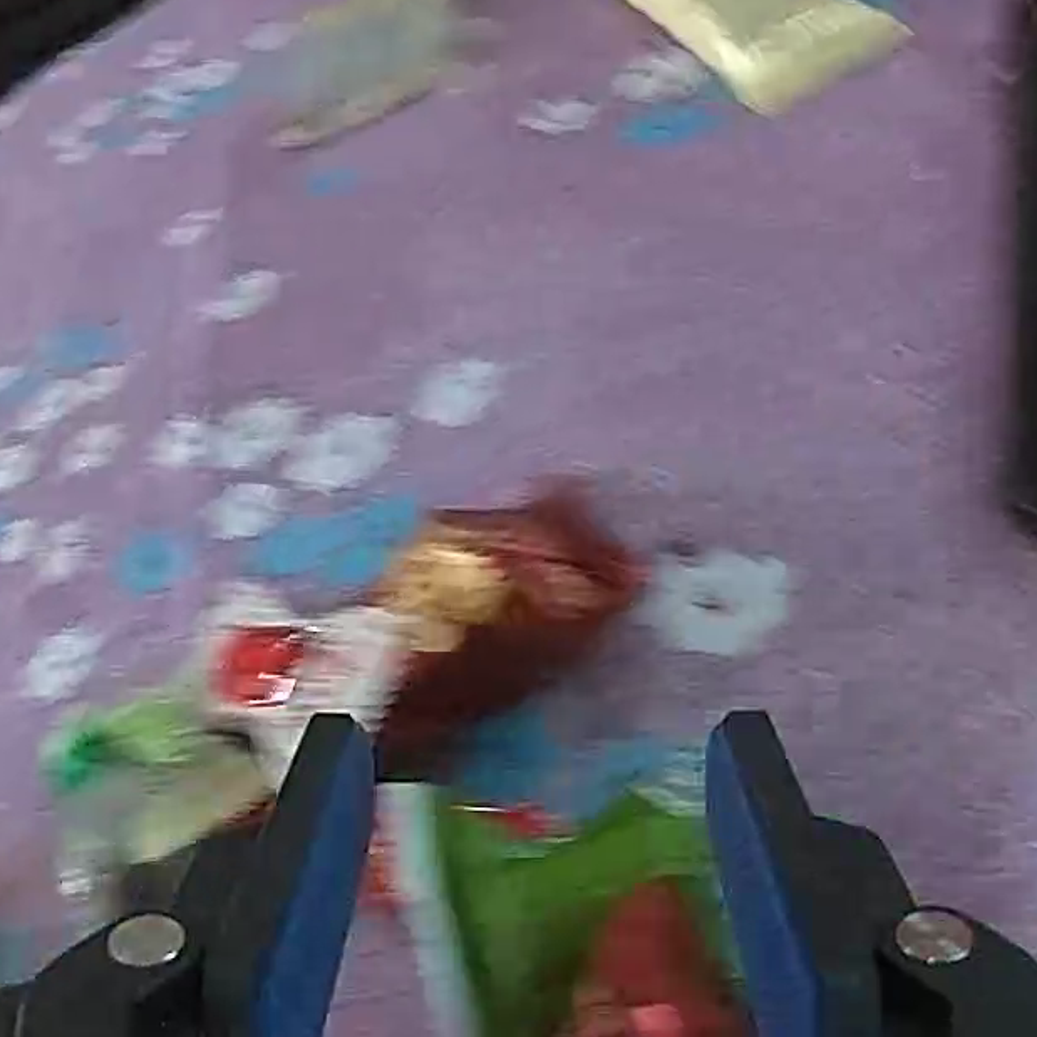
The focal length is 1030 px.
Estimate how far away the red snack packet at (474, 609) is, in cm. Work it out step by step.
Actual size ≈ 3.8 cm
Opposite edges: (419, 531), (533, 693)
Size in pixels = √((533 - 419)² + (693 - 531)²) = 198 px
Distance from the camera = focal length × actual size / size in pixels = 1030 × 3.8 / 198 = 19.8 cm
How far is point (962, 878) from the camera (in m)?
0.14
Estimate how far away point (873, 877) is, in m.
0.09
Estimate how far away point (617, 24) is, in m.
0.33
